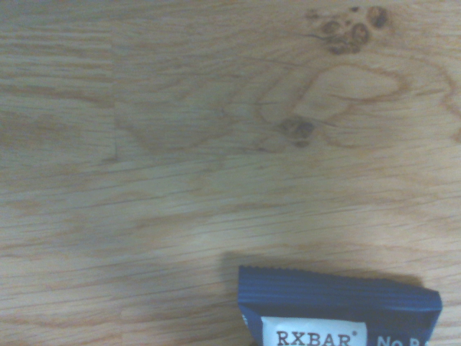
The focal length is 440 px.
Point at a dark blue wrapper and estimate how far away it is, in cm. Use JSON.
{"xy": [338, 310], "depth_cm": 13.7}
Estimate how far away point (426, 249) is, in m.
0.152
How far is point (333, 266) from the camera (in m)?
0.152
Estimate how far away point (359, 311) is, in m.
0.136
